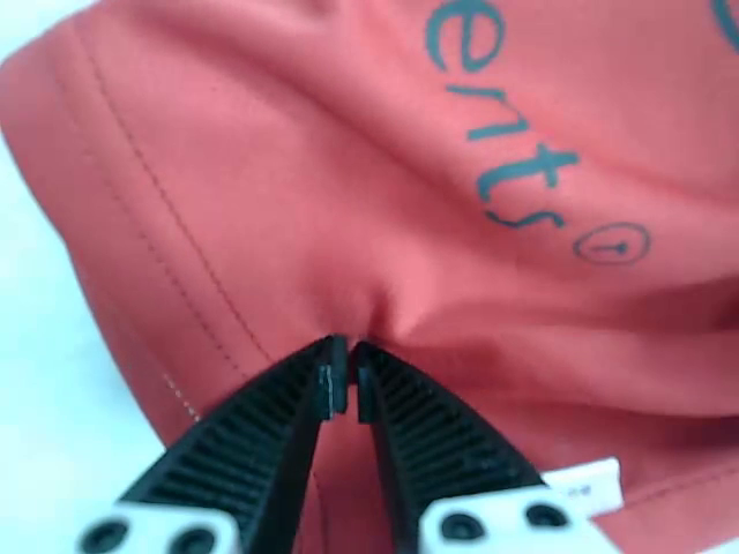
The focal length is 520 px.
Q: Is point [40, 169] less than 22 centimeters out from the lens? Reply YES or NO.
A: YES.
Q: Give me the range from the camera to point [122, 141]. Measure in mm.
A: 110 millimeters.
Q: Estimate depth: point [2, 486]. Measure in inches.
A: 5.4 inches.
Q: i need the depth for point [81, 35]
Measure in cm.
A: 10.0 centimeters.
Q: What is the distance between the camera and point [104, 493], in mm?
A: 138 millimeters.
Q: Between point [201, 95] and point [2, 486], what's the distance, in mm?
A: 116 millimeters.
